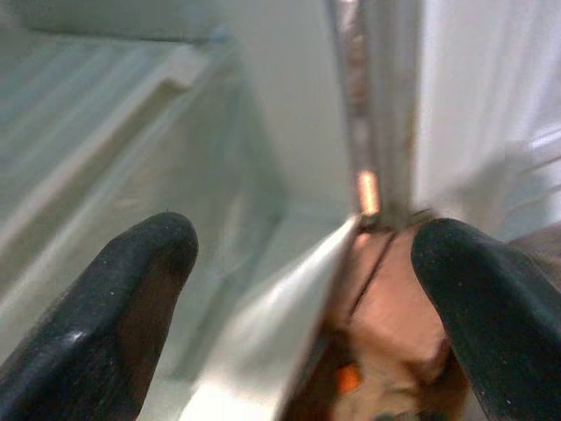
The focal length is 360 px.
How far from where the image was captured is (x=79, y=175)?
0.186 meters

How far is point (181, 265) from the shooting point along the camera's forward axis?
0.090 m

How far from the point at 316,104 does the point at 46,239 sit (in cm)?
21.6

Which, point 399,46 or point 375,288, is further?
point 375,288

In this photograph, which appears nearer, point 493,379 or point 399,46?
point 493,379

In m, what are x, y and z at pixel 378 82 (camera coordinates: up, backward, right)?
(0.094, -0.258, 0.070)

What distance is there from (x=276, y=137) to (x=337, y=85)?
94 millimetres

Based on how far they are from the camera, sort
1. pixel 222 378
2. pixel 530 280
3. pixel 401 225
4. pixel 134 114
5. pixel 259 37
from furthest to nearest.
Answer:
pixel 401 225 > pixel 222 378 > pixel 259 37 > pixel 134 114 > pixel 530 280

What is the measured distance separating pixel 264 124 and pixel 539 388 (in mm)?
303

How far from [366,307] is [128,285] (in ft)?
1.243

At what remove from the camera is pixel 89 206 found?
0.197 metres

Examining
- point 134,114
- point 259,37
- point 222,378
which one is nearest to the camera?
point 134,114

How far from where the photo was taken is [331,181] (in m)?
0.379

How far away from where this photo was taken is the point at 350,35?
23.5cm

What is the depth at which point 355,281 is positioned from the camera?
16.64 inches

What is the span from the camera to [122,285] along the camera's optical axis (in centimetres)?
6.3

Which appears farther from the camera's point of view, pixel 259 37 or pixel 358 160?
pixel 358 160

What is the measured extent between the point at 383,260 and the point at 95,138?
1.111ft

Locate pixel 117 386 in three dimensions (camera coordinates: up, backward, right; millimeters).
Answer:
(-31, -63, -29)

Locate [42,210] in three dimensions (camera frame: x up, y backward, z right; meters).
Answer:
(0.000, -0.173, -0.118)

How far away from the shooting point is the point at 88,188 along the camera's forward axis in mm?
193

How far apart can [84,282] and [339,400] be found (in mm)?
553

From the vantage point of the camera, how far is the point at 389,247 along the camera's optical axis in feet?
1.420
